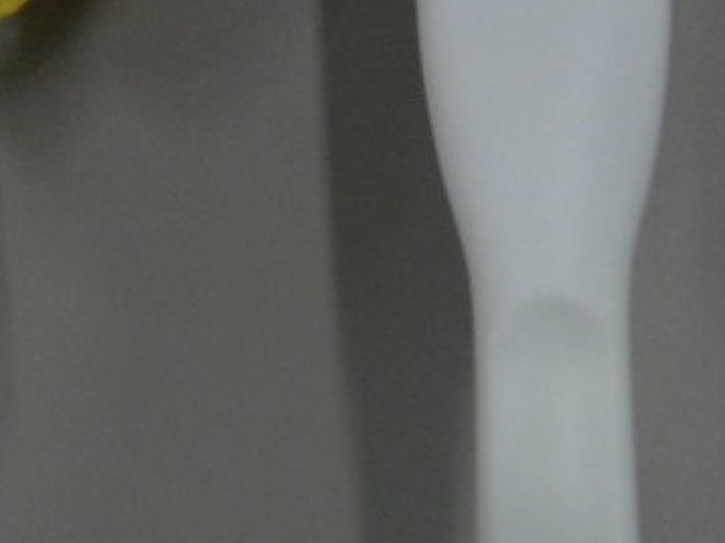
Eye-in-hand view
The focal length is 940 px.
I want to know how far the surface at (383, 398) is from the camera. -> The depth is 25.2 centimeters.
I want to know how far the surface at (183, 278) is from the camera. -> The depth is 25.5 centimeters.
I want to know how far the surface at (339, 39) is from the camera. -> The depth is 23.7 centimeters.
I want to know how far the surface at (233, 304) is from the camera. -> The depth is 25.4 centimeters.
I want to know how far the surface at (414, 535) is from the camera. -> The depth is 25.8 centimeters.
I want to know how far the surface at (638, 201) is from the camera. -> The depth is 13.6 centimeters.
